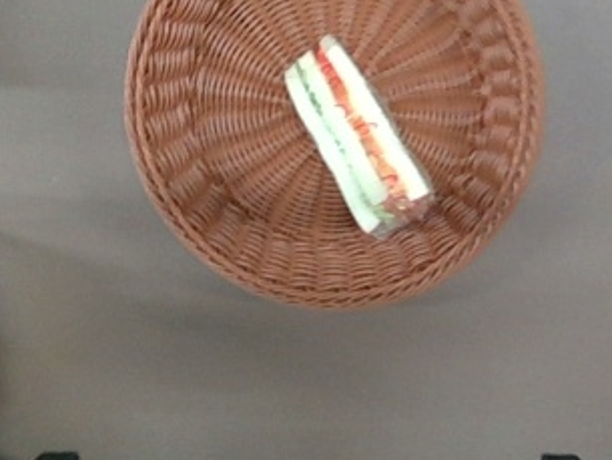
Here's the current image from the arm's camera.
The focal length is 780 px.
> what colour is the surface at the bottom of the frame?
It's a plain grey-brown.
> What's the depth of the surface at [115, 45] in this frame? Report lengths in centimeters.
59.6 cm
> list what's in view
wrapped sandwich, woven basket, plain surface, dark gripper tips
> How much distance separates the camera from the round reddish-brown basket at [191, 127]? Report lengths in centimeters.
59.6 cm
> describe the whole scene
A round woven basket sits on a plain surface, with its top edge cut off by the frame. Inside it is a single wrapped sandwich with white bread and red and green filling, lying at an angle. Small dark gripper tips show at the bottom corners.
